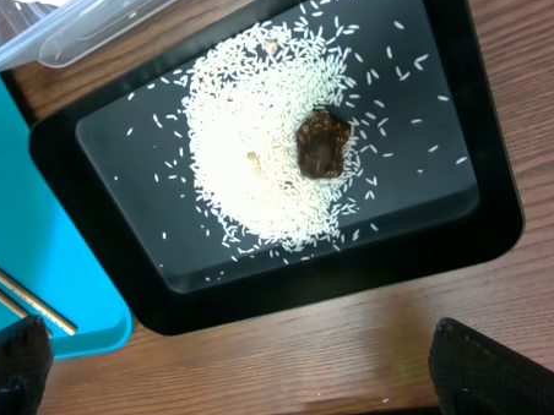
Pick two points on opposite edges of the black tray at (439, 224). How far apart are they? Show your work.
Actual span ~ 27.7 cm
Edge pixels: (63, 204), (489, 93)
Apparent span = sqrt((489 - 63)**2 + (204 - 93)**2) = 440 px
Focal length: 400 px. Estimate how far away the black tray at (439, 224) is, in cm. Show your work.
Depth = focal length * actual span / apparent span = 400 * 27.7 / 440 = 25.2 cm
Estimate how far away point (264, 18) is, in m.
0.24
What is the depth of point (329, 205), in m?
0.28
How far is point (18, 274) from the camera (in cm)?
37.7
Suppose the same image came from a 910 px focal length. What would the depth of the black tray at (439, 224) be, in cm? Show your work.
Depth = focal length * actual span / apparent span = 910 * 27.7 / 440 = 57.3 cm
